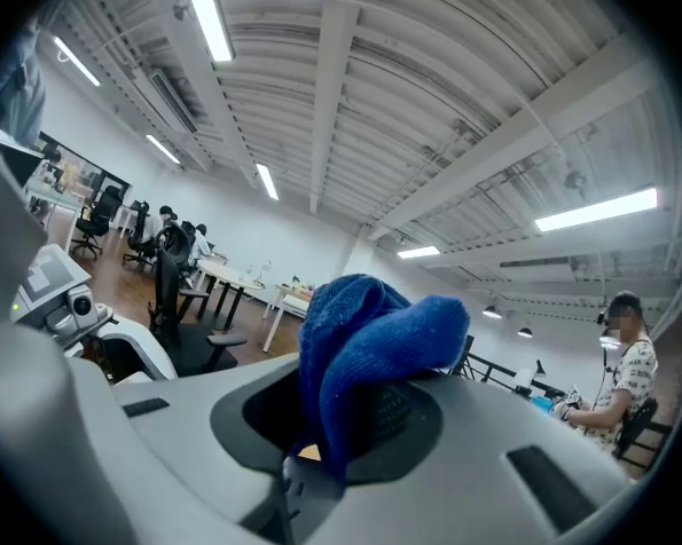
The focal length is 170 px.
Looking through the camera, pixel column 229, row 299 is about 307.7 cm away.
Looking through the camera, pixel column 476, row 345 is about 389.9 cm away.
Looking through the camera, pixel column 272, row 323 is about 308.3 cm away.
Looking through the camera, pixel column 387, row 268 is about 420.4 cm away.
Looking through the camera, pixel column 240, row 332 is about 215.1 cm away.
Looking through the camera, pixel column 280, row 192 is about 380.8 cm away.
